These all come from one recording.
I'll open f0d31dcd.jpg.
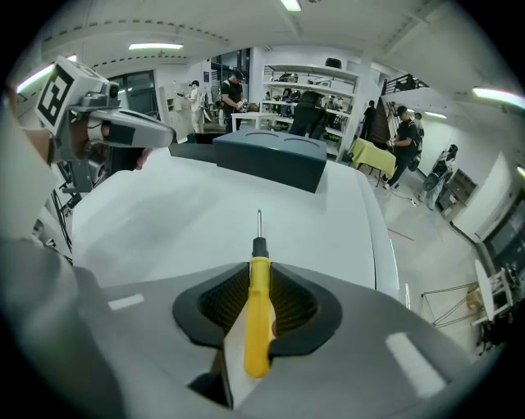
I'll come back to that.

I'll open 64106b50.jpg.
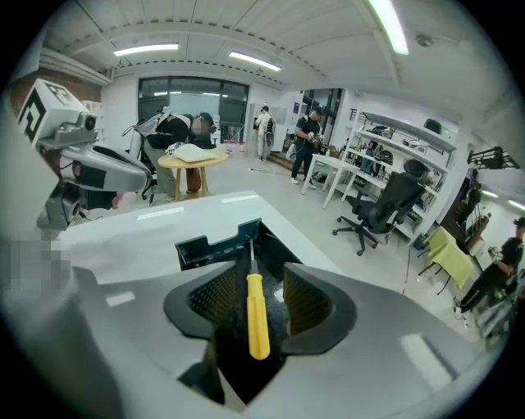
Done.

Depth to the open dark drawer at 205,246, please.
6.5 in
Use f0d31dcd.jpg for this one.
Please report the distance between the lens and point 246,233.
6.5 in
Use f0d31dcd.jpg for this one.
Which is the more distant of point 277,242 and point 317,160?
point 317,160
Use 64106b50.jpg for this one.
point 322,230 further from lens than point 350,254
yes
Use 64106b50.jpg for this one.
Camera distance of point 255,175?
108.0 in
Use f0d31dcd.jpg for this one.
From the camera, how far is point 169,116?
112.1 in
